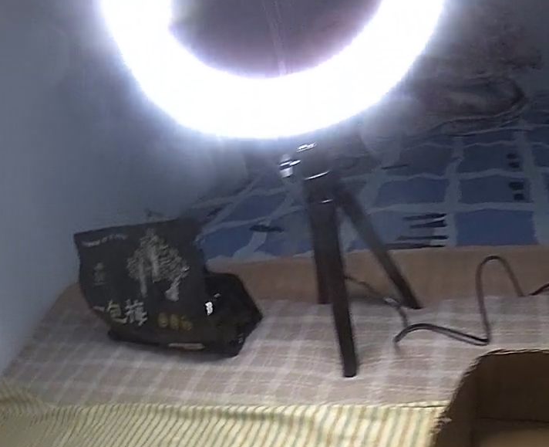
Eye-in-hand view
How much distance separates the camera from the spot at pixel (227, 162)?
I'd estimate 49.6 in.
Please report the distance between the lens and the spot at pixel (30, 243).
Roughly 28.9 in.
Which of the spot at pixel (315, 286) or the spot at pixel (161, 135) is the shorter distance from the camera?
Should be the spot at pixel (315, 286).
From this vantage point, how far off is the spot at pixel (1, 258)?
Roughly 26.7 in from the viewpoint.
